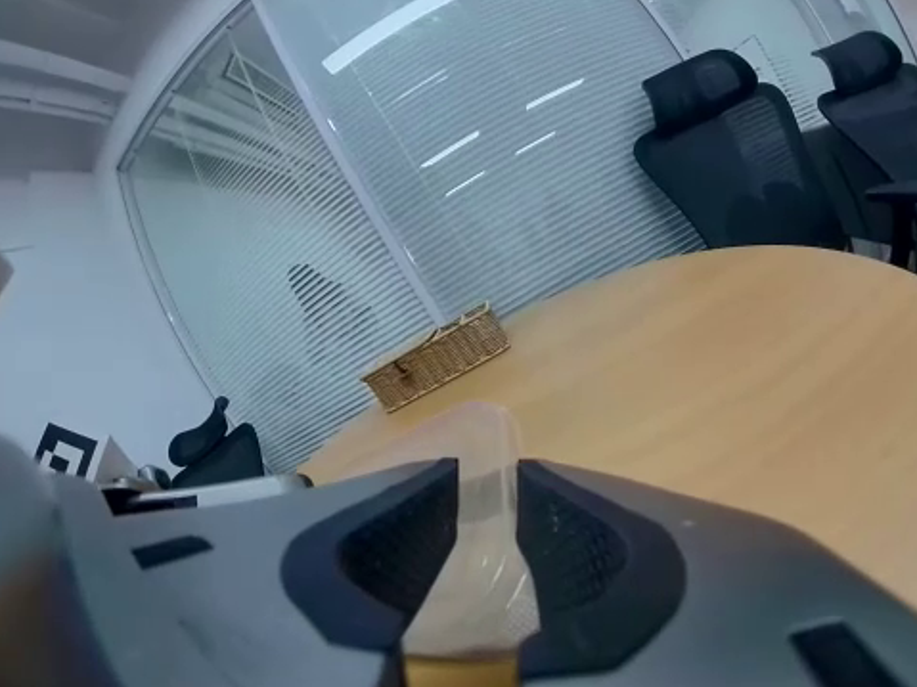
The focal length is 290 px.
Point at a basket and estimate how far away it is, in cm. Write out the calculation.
Location: (437, 358)
Opposite edges: (375, 393), (501, 323)
Apparent span = sqrt((501 - 375)**2 + (393 - 323)**2) = 144 px
Actual span ~ 31.4 cm
Distance from the camera = focal length * actual span / apparent span = 290 * 31.4 / 144 = 63.2 cm
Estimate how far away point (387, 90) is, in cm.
74.0
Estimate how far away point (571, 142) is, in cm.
76.1
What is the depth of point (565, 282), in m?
0.851
